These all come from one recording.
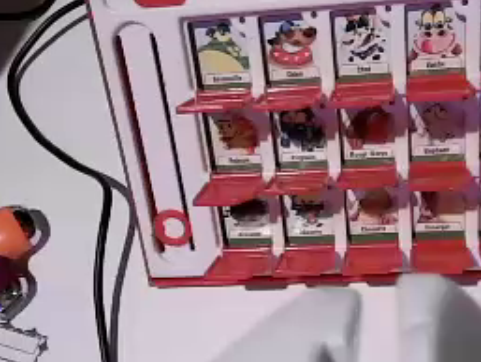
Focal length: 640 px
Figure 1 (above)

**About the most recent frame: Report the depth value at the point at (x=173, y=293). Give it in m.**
0.342m

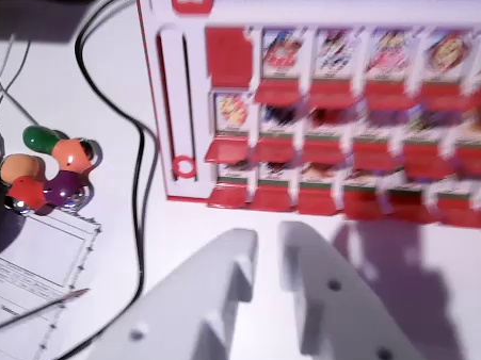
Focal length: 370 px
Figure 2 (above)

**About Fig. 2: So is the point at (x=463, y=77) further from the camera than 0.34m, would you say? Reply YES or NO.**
NO

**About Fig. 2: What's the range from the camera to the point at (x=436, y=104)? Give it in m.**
0.221m

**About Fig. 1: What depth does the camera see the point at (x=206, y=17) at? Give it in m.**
0.289m

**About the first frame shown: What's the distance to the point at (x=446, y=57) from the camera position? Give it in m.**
0.273m

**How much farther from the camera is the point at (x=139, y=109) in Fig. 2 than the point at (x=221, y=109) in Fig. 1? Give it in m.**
0.043m

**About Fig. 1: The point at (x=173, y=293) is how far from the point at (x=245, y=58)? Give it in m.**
0.129m

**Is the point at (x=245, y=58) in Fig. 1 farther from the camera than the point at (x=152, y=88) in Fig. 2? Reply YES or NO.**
YES

